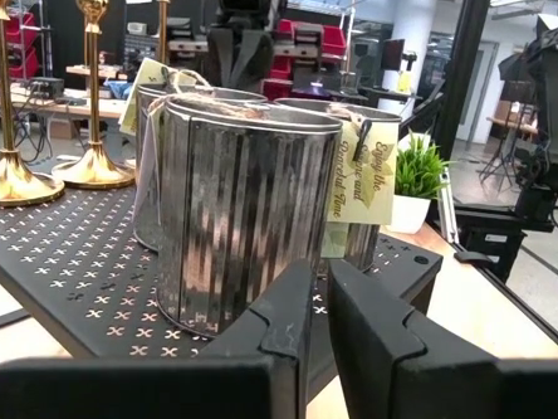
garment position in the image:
no garment in this image
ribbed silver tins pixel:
(236, 206)
